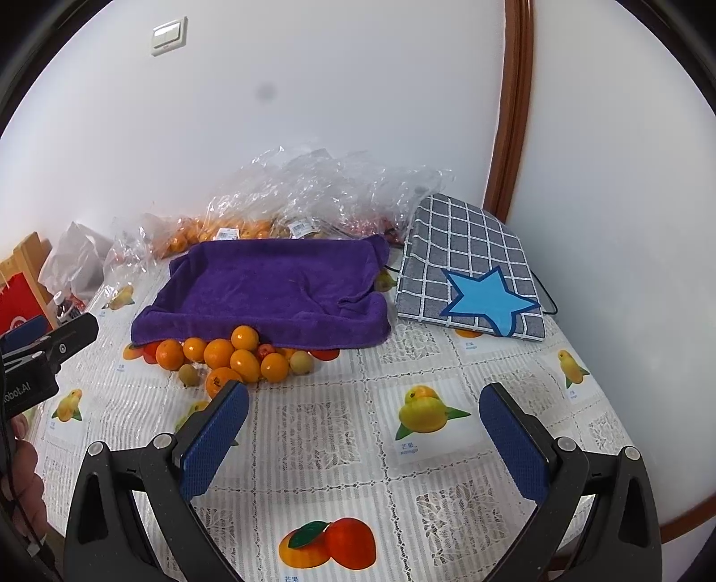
Give me the depth of point (391,261). Answer: 19.6 in
Give me the depth of point (288,152). Answer: 20.6 in
Give me the depth of point (247,333). Answer: 12.0 in
Give me the depth of point (393,173). Answer: 17.4 in
